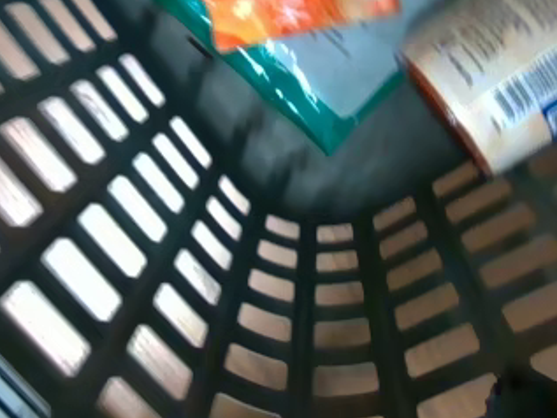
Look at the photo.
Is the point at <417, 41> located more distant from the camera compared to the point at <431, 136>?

no

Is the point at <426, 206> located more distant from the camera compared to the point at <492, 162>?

yes

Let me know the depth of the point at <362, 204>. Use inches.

11.3 in

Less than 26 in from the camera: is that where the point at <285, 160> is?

yes

